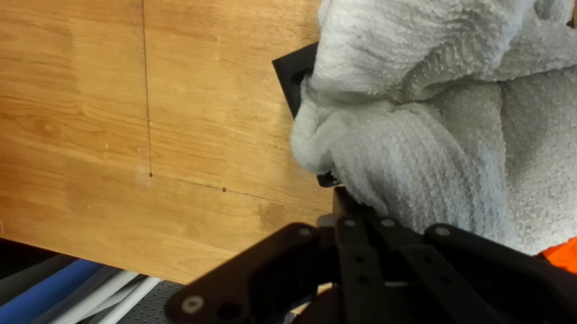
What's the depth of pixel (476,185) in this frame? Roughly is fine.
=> About 13 centimetres.
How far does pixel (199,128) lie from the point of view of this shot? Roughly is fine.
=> About 34 centimetres.
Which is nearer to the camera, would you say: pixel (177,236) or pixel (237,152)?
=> Pixel (237,152).
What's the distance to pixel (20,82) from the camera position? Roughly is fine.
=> About 36 centimetres.
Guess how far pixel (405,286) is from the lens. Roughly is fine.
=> About 10 centimetres.
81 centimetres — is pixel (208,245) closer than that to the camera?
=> Yes.
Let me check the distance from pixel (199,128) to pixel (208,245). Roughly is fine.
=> About 14 centimetres.
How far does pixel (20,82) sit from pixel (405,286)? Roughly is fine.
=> About 44 centimetres.
